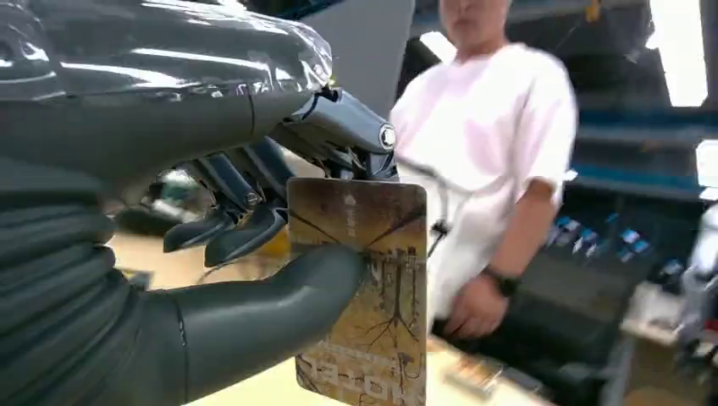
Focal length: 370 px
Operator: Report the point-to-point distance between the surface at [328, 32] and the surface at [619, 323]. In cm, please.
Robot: Approx. 114.0 cm
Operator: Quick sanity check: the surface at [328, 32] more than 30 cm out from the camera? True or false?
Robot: True
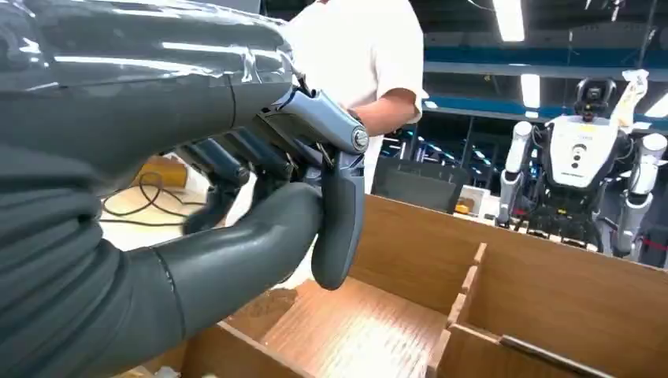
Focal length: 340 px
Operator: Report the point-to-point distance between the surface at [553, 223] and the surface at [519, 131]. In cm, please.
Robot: Approx. 53.8 cm
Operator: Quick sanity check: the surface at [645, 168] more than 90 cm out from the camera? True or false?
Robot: True
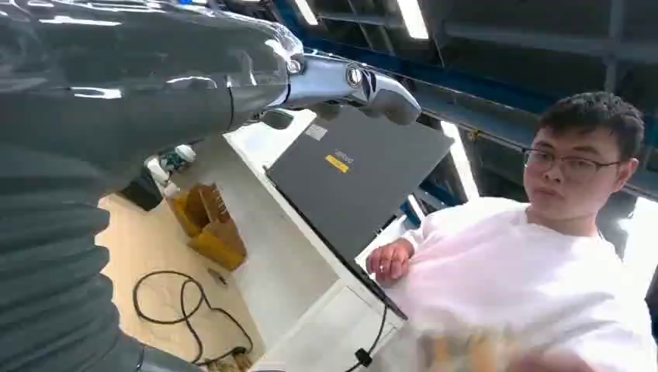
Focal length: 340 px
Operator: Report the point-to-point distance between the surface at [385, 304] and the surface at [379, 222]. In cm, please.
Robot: Approx. 15.3 cm
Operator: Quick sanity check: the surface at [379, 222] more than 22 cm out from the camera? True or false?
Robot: True
